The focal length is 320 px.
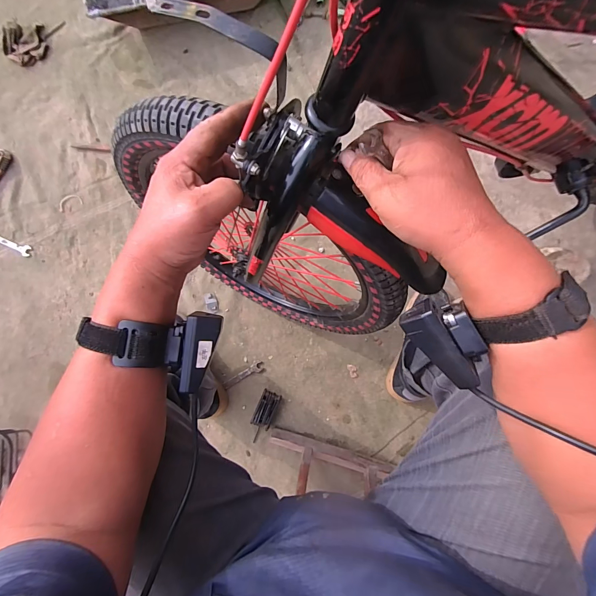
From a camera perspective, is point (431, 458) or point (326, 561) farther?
point (431, 458)

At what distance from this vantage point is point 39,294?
76.9 cm

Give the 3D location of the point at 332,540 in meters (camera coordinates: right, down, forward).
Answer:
(0.028, 0.211, 0.286)

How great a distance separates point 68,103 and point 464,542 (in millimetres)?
1134

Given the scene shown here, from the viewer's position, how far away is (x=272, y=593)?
239 millimetres

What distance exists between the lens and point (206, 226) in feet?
0.789

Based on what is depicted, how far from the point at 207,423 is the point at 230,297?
31.0cm

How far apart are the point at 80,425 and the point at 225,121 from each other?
25.5 cm

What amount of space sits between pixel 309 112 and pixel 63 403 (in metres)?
0.284

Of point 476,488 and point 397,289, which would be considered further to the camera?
point 397,289

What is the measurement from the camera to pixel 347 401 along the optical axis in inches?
30.11

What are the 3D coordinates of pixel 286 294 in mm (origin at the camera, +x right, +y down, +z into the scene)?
(-28, -8, 693)

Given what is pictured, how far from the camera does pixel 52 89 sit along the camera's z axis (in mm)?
773

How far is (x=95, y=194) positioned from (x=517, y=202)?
1.032m

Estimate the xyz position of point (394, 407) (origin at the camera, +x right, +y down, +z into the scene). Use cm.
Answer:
(21.5, 24.9, 75.4)

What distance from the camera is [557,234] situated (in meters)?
0.744

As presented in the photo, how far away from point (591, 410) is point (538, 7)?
0.802 ft

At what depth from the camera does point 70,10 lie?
2.539 feet

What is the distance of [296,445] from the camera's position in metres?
0.735

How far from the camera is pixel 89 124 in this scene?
2.547 ft

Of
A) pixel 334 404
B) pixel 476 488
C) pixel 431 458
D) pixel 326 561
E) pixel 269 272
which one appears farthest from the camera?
pixel 334 404

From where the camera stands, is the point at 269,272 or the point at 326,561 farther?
the point at 269,272

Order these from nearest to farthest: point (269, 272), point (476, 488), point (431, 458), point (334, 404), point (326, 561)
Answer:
1. point (326, 561)
2. point (476, 488)
3. point (431, 458)
4. point (269, 272)
5. point (334, 404)
